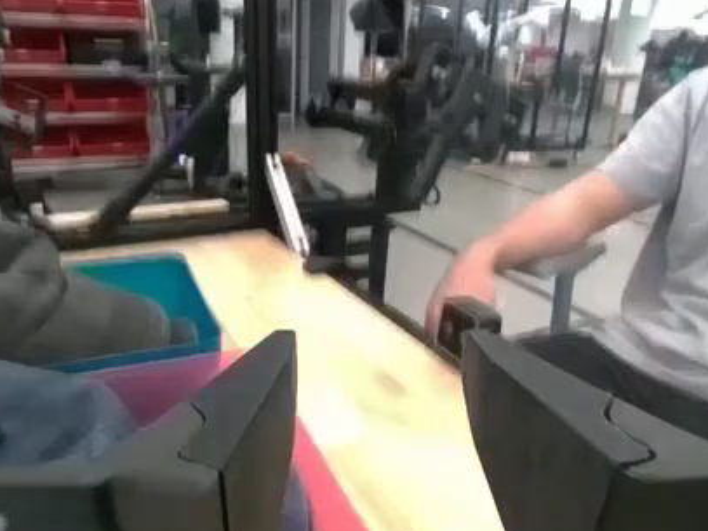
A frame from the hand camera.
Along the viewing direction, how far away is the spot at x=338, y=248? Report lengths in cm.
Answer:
89.9 centimeters.
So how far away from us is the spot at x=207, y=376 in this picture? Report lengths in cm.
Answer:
36.0 centimeters.
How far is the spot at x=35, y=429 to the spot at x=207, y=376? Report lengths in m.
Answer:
0.120 meters.
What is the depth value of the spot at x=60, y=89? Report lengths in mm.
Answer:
3401 millimeters.
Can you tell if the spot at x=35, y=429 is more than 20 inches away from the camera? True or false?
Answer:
False.
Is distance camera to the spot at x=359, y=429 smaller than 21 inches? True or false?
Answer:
True.
